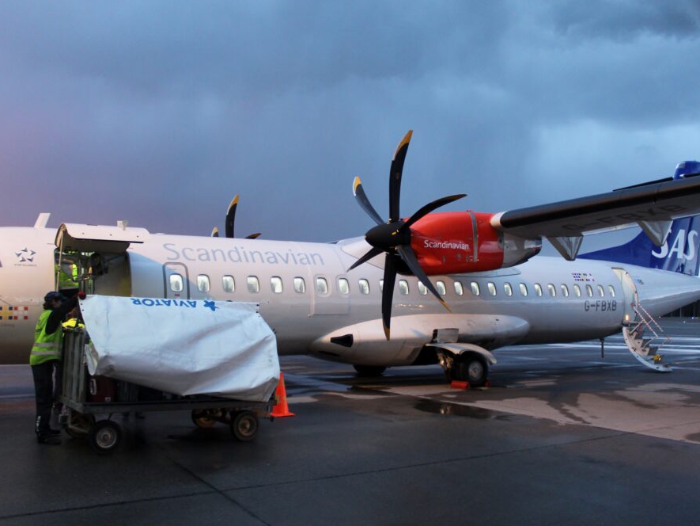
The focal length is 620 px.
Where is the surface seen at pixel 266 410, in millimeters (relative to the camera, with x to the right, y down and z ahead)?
(-1109, 1956, 8216)

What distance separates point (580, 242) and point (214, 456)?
11.1 m

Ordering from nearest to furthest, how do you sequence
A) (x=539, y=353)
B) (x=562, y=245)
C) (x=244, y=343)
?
(x=244, y=343)
(x=562, y=245)
(x=539, y=353)

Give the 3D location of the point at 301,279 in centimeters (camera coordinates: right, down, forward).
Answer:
(-102, 35, 1316)

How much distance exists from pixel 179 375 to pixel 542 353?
22098 mm

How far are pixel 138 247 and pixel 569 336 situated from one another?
1206cm

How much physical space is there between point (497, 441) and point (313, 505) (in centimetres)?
345

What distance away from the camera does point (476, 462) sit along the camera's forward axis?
6.82 metres

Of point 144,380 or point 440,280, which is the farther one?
point 440,280

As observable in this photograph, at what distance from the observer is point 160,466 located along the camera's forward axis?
6.58 metres

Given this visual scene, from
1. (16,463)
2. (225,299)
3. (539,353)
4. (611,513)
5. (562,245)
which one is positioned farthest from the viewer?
(539,353)

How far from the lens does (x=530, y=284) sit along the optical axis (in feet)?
54.1

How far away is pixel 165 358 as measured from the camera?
24.0 ft

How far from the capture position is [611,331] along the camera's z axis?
60.6ft

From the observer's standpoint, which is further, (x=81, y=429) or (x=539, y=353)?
(x=539, y=353)

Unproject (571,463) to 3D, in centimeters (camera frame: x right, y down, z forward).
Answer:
(247, 222, 683)

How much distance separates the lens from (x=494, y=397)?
40.2 ft

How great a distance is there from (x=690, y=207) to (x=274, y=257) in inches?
341

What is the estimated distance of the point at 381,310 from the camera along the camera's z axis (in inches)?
544

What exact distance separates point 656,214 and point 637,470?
789cm

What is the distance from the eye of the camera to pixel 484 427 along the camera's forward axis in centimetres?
890

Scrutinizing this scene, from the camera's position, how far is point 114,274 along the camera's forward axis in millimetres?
11233

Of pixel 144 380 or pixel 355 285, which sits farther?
pixel 355 285
